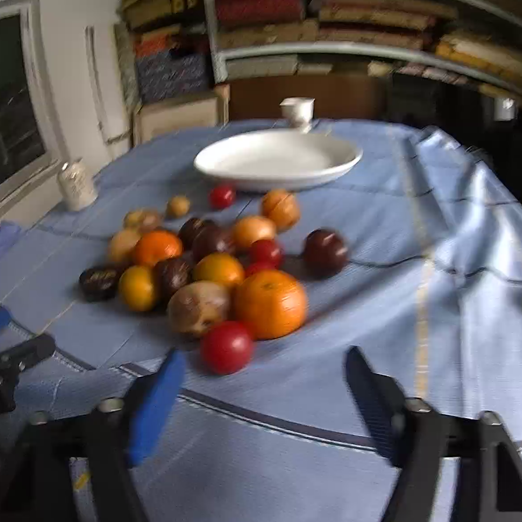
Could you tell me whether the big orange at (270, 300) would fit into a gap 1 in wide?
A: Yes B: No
B: No
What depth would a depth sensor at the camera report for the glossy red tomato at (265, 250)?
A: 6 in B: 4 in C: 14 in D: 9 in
D: 9 in
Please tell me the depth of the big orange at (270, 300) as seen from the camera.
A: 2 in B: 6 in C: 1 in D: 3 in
B: 6 in
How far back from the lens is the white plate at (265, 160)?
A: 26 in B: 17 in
B: 17 in
